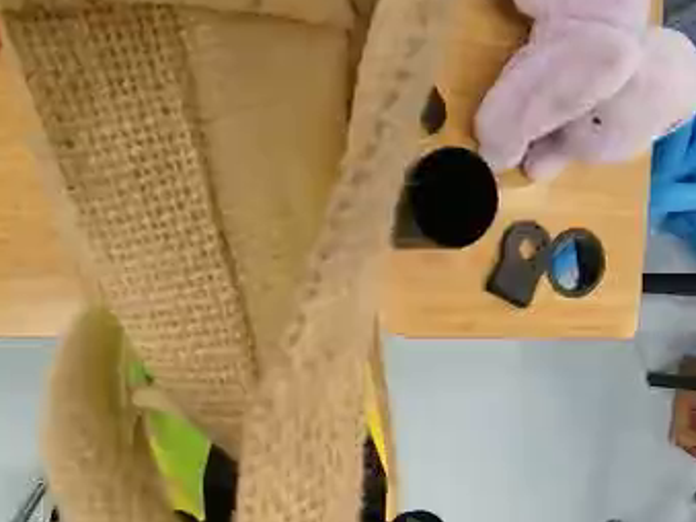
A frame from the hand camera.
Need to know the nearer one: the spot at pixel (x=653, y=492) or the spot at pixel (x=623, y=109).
The spot at pixel (x=623, y=109).

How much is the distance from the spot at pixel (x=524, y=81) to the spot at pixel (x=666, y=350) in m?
Roughly 1.47 m.

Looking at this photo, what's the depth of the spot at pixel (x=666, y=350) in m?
Roughly 1.68 m.

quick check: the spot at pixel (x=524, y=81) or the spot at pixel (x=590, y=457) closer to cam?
The spot at pixel (x=524, y=81).

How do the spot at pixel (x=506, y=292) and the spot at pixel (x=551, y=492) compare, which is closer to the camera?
The spot at pixel (x=506, y=292).

